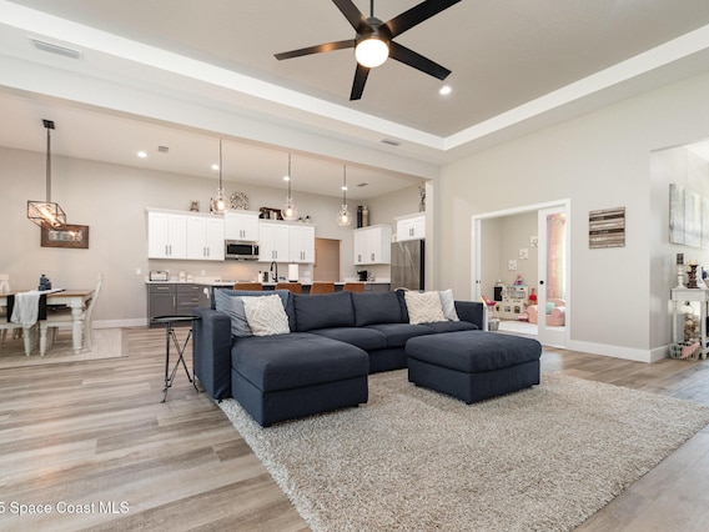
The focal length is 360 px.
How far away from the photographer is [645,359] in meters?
4.26

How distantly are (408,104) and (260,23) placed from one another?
2290 millimetres

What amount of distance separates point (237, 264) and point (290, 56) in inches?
244

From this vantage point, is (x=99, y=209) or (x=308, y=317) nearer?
(x=308, y=317)

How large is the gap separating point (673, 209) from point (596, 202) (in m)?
0.99

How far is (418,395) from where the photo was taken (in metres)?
3.06

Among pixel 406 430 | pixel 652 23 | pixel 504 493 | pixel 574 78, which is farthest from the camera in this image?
pixel 574 78

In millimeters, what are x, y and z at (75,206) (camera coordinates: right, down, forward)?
(-5308, -1129, 6979)

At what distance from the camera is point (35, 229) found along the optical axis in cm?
670

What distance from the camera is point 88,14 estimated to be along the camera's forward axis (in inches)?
131

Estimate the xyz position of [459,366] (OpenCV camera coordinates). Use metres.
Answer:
(0.83, 0.79, 2.85)

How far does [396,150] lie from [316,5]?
3.14m

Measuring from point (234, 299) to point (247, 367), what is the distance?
93cm

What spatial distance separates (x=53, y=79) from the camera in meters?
3.72

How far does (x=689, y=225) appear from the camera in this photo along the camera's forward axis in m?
5.08

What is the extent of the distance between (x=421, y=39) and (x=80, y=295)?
499 cm

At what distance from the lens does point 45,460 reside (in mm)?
2022

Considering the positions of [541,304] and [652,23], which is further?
[541,304]

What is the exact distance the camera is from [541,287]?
543 centimetres

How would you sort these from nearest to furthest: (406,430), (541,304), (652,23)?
(406,430)
(652,23)
(541,304)

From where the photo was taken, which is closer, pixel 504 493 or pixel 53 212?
pixel 504 493

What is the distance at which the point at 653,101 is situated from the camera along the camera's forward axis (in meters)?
4.23

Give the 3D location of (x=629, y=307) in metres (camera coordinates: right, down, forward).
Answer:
(3.38, 0.51, 4.42)
